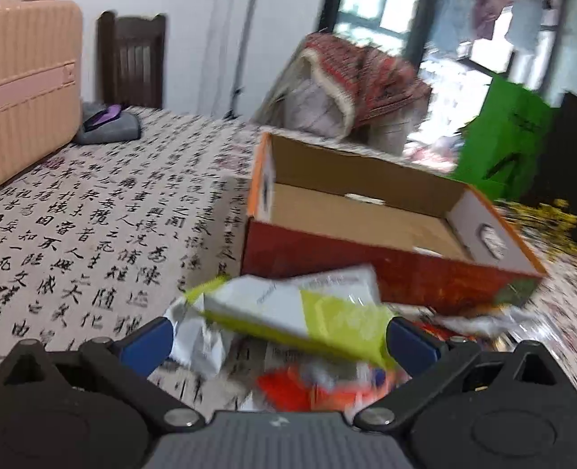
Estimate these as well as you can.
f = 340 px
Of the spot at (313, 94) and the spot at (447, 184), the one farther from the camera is the spot at (313, 94).
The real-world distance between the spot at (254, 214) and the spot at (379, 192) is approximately 27.4 centimetres.
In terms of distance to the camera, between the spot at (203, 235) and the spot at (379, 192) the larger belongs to the spot at (379, 192).
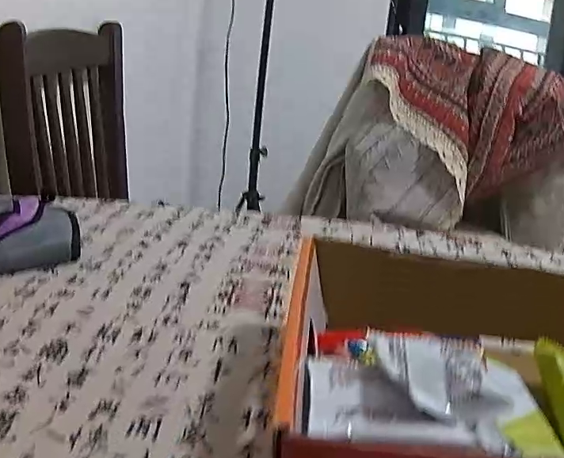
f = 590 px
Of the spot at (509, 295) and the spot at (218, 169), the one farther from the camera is the spot at (218, 169).
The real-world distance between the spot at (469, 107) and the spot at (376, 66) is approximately 20.0 centimetres.
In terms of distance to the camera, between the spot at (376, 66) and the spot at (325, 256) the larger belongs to the spot at (376, 66).
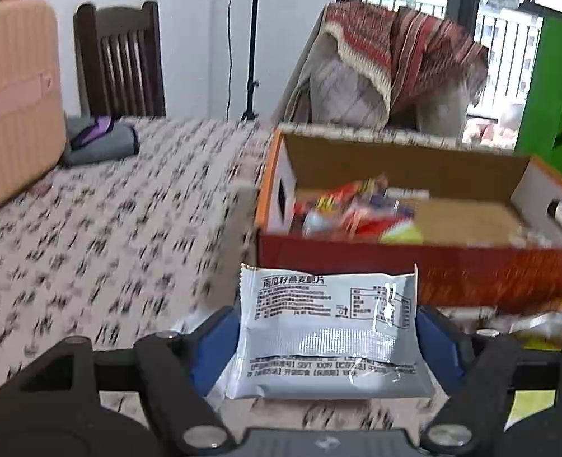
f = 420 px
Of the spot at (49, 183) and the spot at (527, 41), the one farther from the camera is the spot at (527, 41).
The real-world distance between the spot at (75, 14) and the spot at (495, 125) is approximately 346.8 centimetres.
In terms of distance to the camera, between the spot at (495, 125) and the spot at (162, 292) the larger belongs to the spot at (495, 125).
